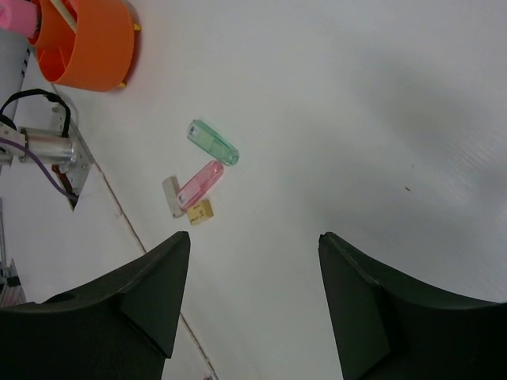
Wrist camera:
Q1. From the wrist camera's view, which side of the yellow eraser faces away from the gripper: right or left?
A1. left

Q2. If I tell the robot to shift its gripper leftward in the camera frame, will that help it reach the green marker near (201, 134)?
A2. yes

